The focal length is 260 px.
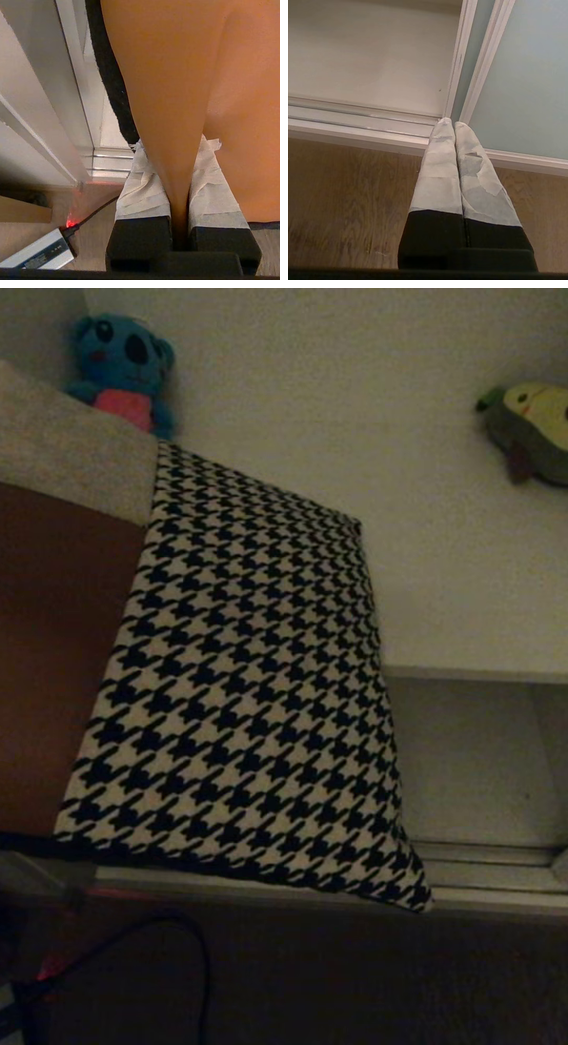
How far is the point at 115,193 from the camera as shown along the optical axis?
830 mm

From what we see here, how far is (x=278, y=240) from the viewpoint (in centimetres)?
83.6

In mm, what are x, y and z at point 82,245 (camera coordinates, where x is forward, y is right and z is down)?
(762, -171, 317)

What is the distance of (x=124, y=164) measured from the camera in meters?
0.815

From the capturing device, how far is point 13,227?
75.6 cm

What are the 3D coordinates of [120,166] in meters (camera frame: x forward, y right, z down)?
(0.811, -0.060, 0.085)

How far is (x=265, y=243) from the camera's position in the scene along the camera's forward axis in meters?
0.826

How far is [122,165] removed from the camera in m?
0.813

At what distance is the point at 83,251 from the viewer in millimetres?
755

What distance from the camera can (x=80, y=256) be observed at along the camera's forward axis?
0.750m

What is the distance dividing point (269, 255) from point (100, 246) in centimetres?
54.9

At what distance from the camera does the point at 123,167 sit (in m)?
0.810

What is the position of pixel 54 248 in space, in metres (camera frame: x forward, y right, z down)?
(0.713, -0.238, 0.305)
